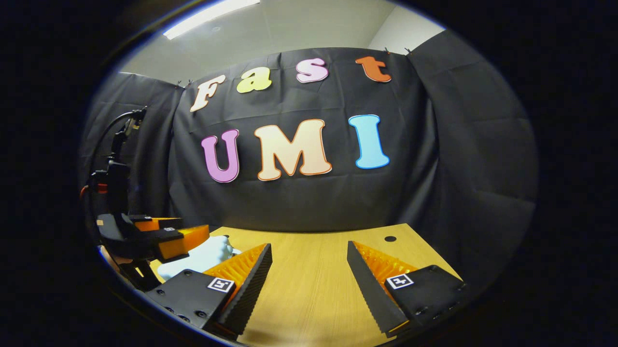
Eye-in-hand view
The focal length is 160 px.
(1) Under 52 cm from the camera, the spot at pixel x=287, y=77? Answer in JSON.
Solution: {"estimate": false}
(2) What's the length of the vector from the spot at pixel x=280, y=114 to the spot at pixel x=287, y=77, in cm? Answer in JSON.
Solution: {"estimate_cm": 37.6}
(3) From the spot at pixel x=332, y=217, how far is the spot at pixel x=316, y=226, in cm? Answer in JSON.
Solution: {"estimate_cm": 10.5}
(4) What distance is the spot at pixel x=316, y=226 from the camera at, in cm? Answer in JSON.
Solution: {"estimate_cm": 79.6}
